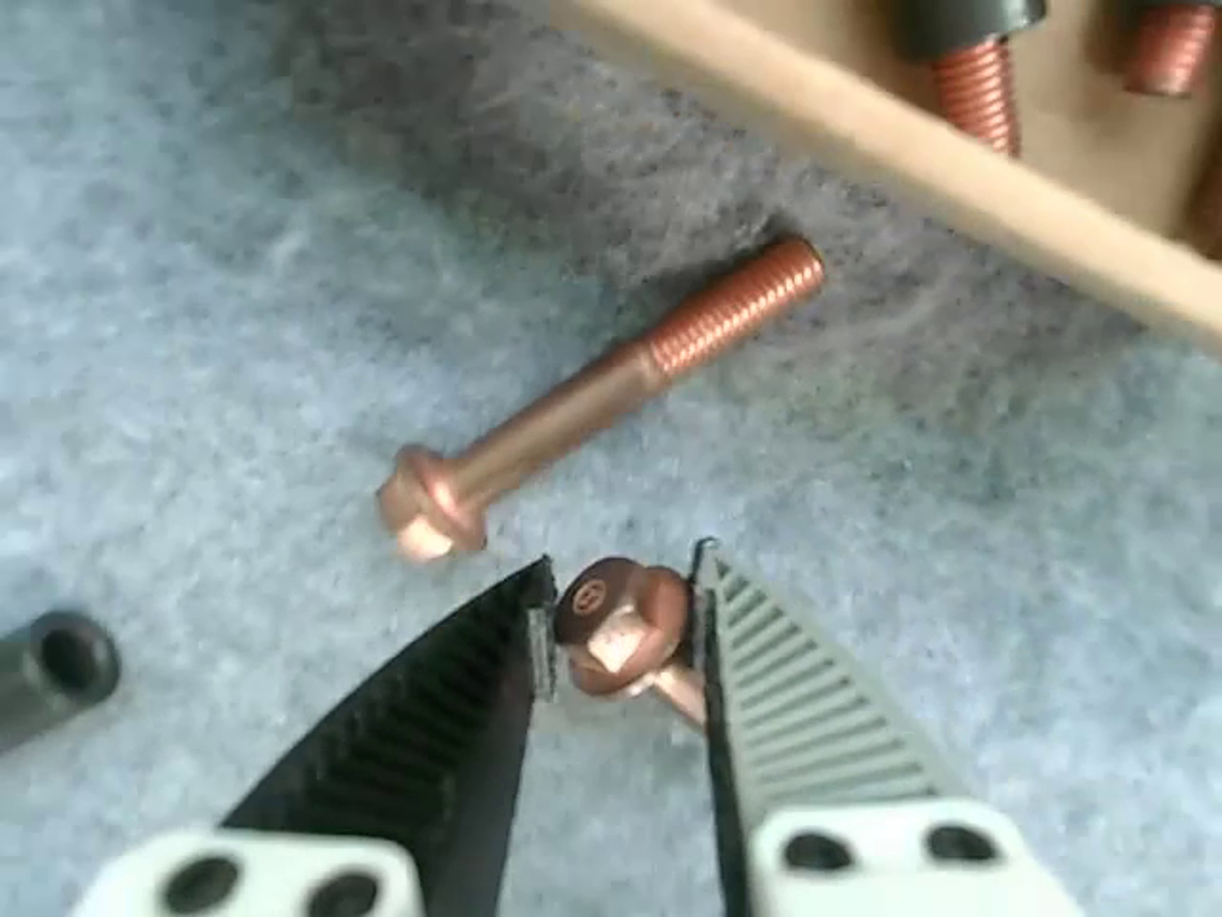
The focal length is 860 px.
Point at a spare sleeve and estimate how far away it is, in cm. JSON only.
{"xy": [48, 669], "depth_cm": 13.7}
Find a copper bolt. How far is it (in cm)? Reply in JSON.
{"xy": [615, 629], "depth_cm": 11.1}
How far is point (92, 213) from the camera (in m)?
0.12
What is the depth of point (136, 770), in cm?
16.0
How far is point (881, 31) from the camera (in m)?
0.12
